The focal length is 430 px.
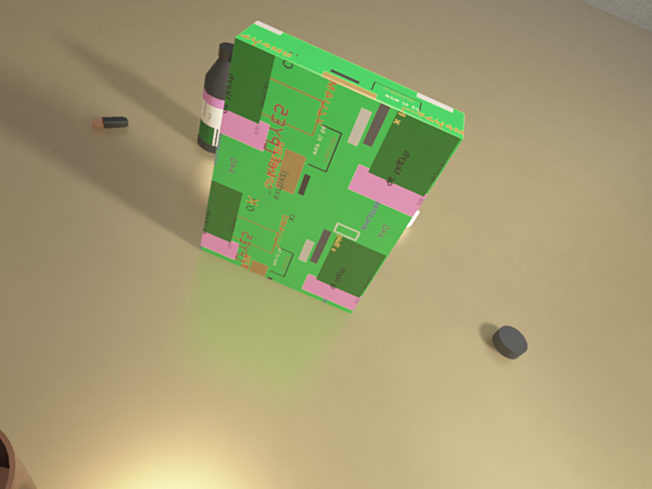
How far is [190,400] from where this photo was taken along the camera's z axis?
0.425 metres

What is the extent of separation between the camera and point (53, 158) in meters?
0.574

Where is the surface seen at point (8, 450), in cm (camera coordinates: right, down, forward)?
(-19.9, 12.9, 27.3)

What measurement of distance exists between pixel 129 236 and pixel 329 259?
24.6 centimetres

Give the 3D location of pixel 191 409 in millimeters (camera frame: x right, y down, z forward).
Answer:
(-130, 159, 420)

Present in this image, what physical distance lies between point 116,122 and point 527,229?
731mm

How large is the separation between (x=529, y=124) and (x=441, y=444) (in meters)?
0.985

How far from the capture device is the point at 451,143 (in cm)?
37.2

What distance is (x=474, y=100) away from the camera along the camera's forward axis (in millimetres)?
1168

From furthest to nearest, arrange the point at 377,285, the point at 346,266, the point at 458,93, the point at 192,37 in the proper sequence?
1. the point at 458,93
2. the point at 192,37
3. the point at 377,285
4. the point at 346,266

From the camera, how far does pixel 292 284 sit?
0.547 m

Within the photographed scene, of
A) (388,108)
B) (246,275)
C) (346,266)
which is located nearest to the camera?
(388,108)

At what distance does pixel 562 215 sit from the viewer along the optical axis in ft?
2.958

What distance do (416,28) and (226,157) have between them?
1.220m

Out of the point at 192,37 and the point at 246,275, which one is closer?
the point at 246,275

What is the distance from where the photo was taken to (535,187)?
3.111 ft

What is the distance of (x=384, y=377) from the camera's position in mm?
510

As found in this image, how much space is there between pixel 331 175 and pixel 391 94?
0.094 m

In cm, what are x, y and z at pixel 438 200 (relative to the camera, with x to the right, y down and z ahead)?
(20.4, -8.0, 79.3)

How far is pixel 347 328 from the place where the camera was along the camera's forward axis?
540mm

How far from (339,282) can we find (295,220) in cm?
9.9

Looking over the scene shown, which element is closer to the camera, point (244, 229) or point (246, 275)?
point (244, 229)
